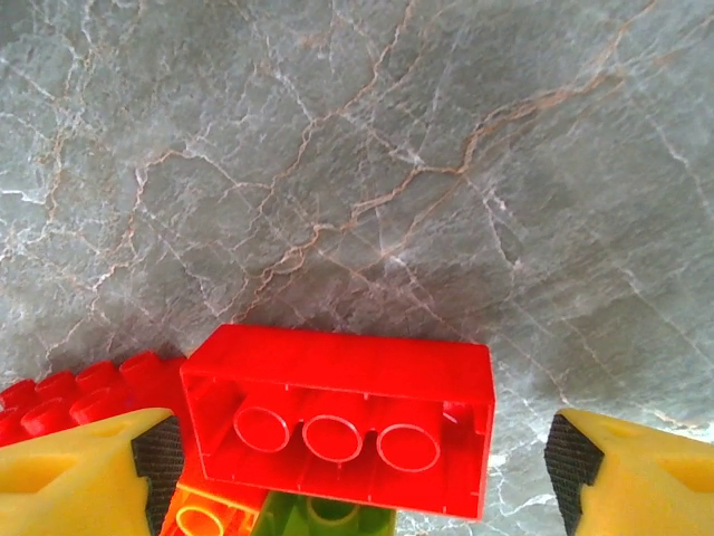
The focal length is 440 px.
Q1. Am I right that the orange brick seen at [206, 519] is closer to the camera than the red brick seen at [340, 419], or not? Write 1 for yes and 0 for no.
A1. 0

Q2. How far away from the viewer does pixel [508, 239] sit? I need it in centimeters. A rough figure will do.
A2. roughly 9 cm

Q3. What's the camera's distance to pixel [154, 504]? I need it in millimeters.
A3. roughly 83 mm

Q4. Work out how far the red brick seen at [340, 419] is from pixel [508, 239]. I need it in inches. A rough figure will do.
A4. roughly 2 in

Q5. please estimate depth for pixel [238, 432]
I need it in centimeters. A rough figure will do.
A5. roughly 10 cm

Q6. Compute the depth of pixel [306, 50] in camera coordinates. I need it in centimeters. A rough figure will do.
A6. roughly 8 cm

